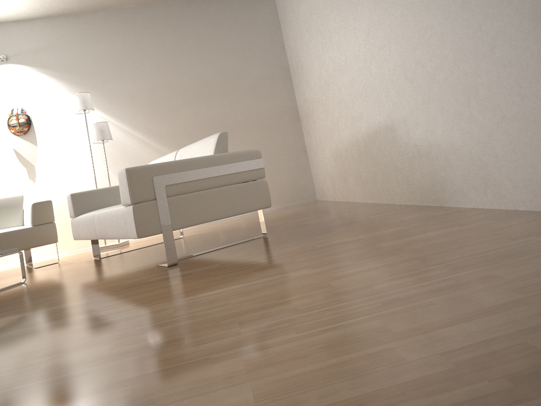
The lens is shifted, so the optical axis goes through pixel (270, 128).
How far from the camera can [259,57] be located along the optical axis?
5.89m

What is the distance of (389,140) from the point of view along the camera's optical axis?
11.0 ft

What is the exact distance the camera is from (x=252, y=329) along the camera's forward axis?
1158mm

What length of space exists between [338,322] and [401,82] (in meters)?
2.18

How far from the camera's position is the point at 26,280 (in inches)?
129

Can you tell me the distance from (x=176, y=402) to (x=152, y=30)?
535cm

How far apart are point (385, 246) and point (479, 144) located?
0.81m

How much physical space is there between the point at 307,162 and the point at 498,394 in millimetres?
5150

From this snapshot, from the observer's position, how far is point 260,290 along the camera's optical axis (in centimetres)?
156

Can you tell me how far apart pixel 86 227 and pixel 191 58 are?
2864 millimetres

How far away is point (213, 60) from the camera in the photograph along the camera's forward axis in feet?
19.0

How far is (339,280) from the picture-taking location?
4.83 ft

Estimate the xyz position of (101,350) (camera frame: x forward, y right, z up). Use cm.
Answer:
(124, -45, -59)

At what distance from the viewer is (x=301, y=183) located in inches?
226

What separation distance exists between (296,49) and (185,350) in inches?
182

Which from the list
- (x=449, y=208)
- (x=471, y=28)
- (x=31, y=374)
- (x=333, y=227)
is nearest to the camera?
(x=31, y=374)

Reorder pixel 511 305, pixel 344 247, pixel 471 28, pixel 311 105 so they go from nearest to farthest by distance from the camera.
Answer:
pixel 511 305
pixel 344 247
pixel 471 28
pixel 311 105

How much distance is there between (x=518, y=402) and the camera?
24.3 inches

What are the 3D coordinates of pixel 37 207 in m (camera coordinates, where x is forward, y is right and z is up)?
(4.14, -2.08, -0.70)

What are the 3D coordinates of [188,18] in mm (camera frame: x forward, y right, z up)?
(5825, -1034, 1393)

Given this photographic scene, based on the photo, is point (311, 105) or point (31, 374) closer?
point (31, 374)

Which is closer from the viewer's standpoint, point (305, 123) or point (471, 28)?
point (471, 28)

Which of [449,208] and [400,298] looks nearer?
[400,298]
